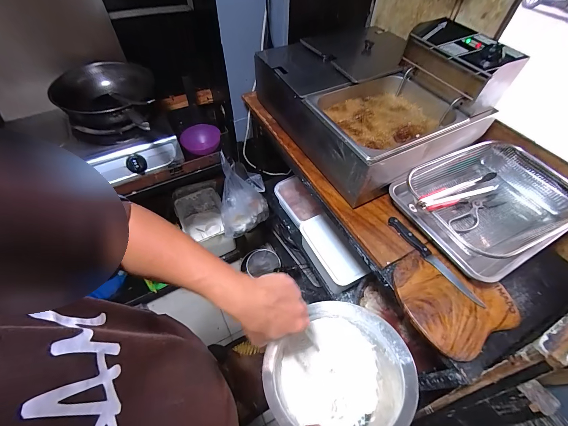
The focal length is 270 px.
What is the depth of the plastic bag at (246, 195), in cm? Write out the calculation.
Edges: (237, 162), (236, 237)
Actual size across the view ≈ 29.9 cm
Apparent size = √((237 - 236)² + (237 - 162)²) = 75 px
Depth = focal length · actual size / apparent size = 270 · 29.9 / 75 = 107.6 cm
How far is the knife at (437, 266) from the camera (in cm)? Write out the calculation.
Edges: (389, 218), (480, 306)
Actual size across the view ≈ 27.9 cm
Apparent size = √((480 - 389)² + (306 - 218)²) = 127 px
Depth = focal length · actual size / apparent size = 270 · 27.9 / 127 = 59.3 cm
